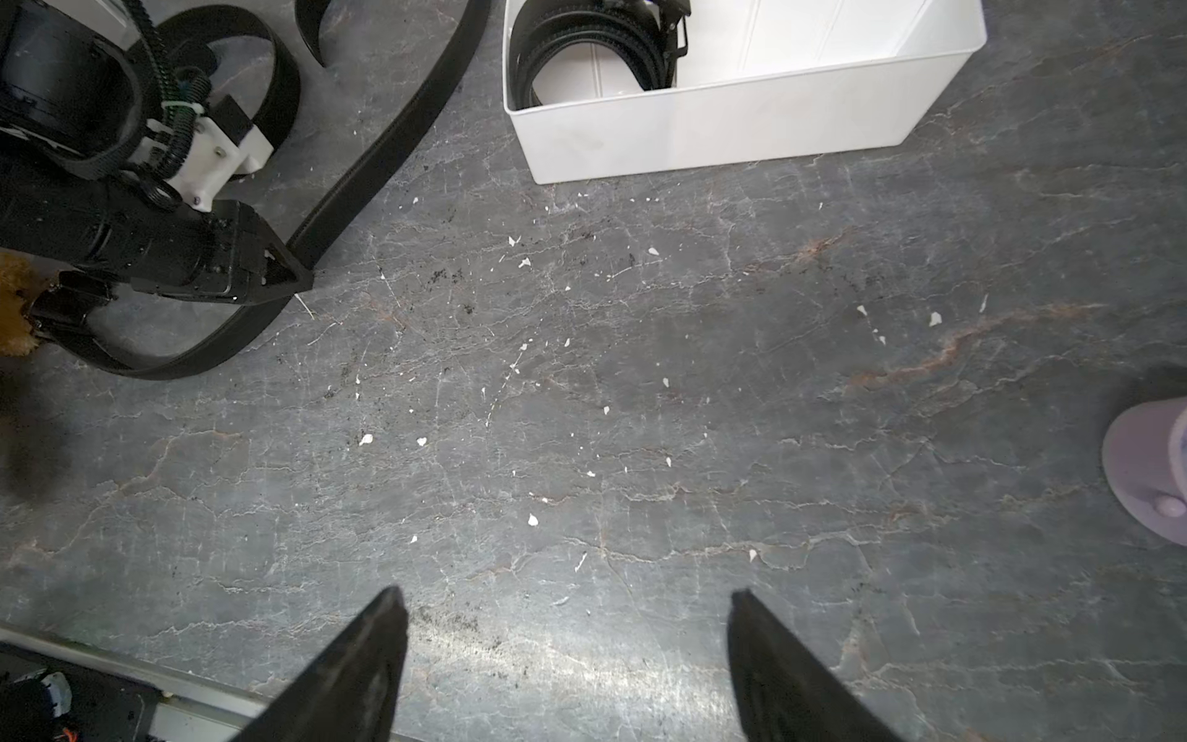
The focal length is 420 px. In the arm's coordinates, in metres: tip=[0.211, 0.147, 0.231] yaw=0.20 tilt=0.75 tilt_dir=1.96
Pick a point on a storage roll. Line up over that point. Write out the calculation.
Storage roll: pixel (536, 50)
Going straight down, the gripper lands at: (628, 532)
Gap right in the image ≈ -0.051 m
Gap up in the image ≈ 0.312 m
Image right, in the arm's axes = (cos(yaw), sin(yaw)) = (cos(0.20), sin(0.20)) = (0.980, 0.199)
Image up, in the arm's axes = (-sin(yaw), cos(yaw)) = (-0.199, 0.980)
Move = gap right * image right + gap up * image up = -0.051 * (0.980, 0.199) + 0.312 * (-0.199, 0.980) = (-0.112, 0.296) m
Goal = tip + move = (0.211, 0.147) + (-0.112, 0.296) = (0.099, 0.443) m
Length of the move = sqrt((-0.112)^2 + 0.296^2) = 0.316 m
Lined up before moving (within 0.02 m)? 0.316 >= 0.02, so no
